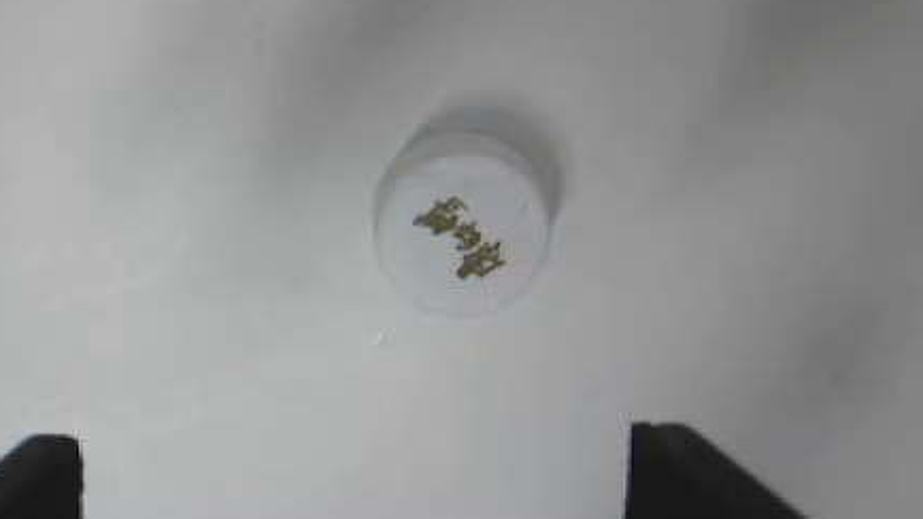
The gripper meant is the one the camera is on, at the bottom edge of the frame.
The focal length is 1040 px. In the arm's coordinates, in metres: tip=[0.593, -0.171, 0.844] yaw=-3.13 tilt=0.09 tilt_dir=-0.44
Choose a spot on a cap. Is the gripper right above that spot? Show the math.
Cap: pixel (464, 224)
Going straight down, the gripper lands at: (379, 299)
Offset right in the image: about 0.013 m
Offset up in the image: about 0.018 m
Image right, in the arm's axes = (cos(yaw), sin(yaw)) = (cos(-3.13), sin(-3.13)) = (-1.000, -0.012)
Image up, in the arm's axes = (-sin(yaw), cos(yaw)) = (0.012, -1.000)
Move = offset right * image right + offset up * image up = 0.013 * (-1.000, -0.012) + 0.018 * (0.012, -1.000) = (-0.013, -0.018) m
Goal = tip + move = (0.593, -0.171) + (-0.013, -0.018) = (0.580, -0.189) m
Distance to move = sqrt((-0.013)^2 + (-0.018)^2) = 0.022 m
Lined up (within 0.02 m)? 0.022 >= 0.02, so no
